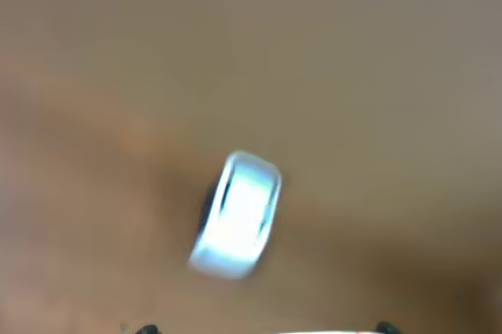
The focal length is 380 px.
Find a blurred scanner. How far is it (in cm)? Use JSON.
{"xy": [235, 215], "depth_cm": 52.4}
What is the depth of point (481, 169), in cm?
62.1
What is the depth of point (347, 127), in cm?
56.7
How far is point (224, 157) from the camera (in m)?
0.63
